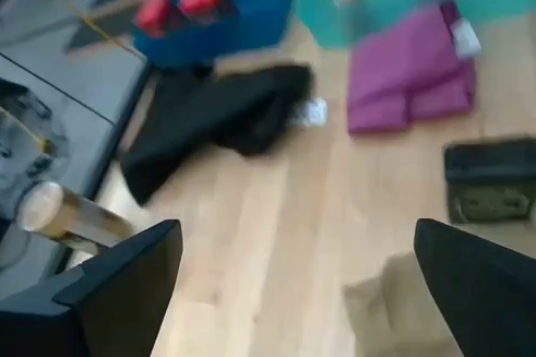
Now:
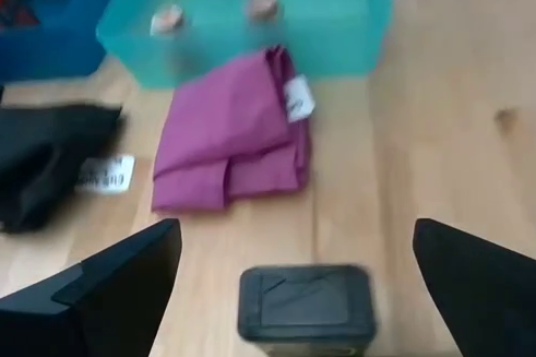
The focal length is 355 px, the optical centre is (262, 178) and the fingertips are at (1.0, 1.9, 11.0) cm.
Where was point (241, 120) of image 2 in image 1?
[422, 59]
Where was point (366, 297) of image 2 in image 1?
out of view
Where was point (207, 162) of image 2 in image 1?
[391, 94]
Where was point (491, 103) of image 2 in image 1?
out of view
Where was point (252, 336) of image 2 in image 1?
[456, 179]
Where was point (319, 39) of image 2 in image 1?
out of view
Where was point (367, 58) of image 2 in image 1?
out of view
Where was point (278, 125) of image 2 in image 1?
[452, 60]
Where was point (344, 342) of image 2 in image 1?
[519, 184]
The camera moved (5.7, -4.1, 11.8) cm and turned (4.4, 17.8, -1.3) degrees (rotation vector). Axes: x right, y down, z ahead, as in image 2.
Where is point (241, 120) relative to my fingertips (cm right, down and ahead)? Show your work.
Same point in image 1: (422, 59)
Lens distortion: small
With the camera's turn undone = (422, 59) rotated by (-4.4, -17.8, 1.3) degrees = (302, 99)
Disparity in x = 302 - 241 = 61 px
Pixels from centre = 302 - 262 = 40 px
Depth = (focal length * move right - pixels from centre * move ahead) / disparity = (355 * 5.7 - 40 * 11.8) / 61 = (2023.5 - 472) / 61 = 1551.5 / 61 = 25.4 cm
Right of the camera = (x - centre x) * depth / focal length = (241 - 262) * 25.4 / 355 = -1.5 cm
Down from the camera = (y - centre y) * depth / focal length = (120 - 178) * 25.4 / 355 = -4.1 cm
Offset = (right, down, depth) - fingertips = (-1.5, -4.1, 25.4) - (1.0, 1.9, 11.0) = (-2.5, -6.0, 14.4) cm
Between the fingers? no
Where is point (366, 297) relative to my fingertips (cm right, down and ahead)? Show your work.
Same point in image 1: out of view, so can't triangulate
Estimated depth ~ 14.4 cm
Right of the camera = (x - centre x) * depth / focal length = (366 - 262) * 14.4 / 355 = 4.2 cm
Down from the camera = (y - centre y) * depth / focal length = (297 - 178) * 14.4 / 355 = 4.8 cm
Offset = (right, down, depth) - fingertips = (4.2, 4.8, 14.4) - (1.0, 1.9, 11.0) = (3.2, 2.9, 3.4) cm
Between the fingers? no
